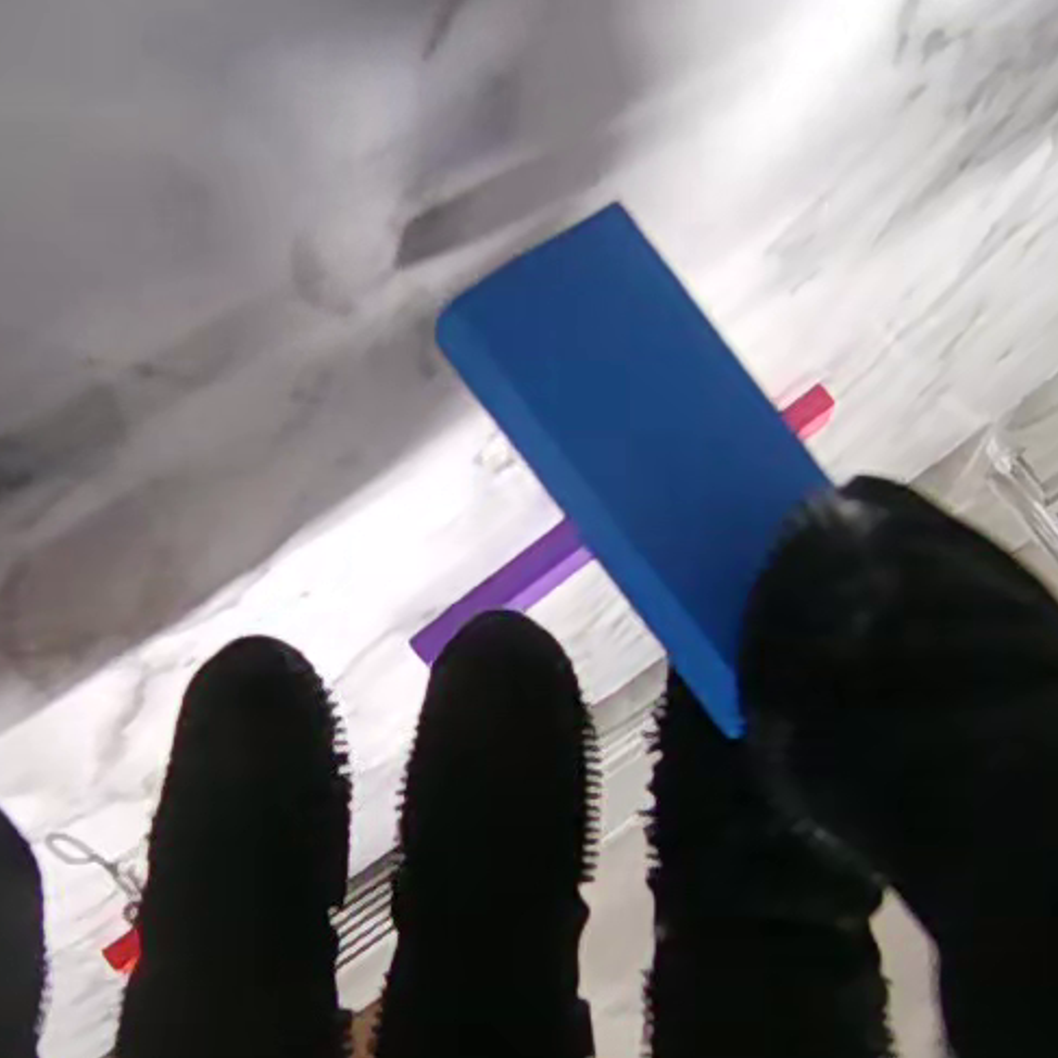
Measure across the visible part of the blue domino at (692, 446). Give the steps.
Physical size ≈ 1.9 cm
Opposite edges: (578, 530), (763, 396)
Size in pixels = √((763 - 578)² + (530 - 396)²) = 228 px
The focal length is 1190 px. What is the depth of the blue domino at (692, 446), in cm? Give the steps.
Distance = focal length · physical size / size in pixels = 1190 · 1.9 / 228 = 9.9 cm
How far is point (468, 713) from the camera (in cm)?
10.4
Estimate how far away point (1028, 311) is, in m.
0.440
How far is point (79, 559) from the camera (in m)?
0.112
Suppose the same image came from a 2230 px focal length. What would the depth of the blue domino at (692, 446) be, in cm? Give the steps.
Distance = focal length · physical size / size in pixels = 2230 · 1.9 / 228 = 18.6 cm
